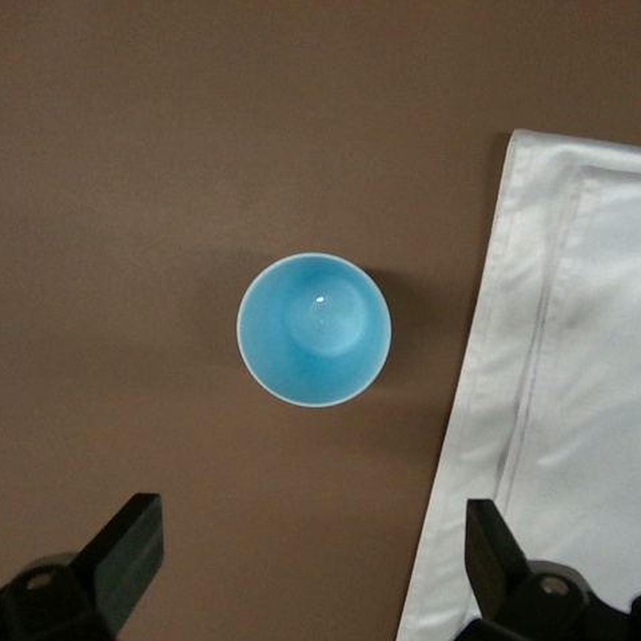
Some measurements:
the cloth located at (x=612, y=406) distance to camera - 33.5 cm.
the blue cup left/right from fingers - Left: 1.1 cm.
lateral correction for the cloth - Right.
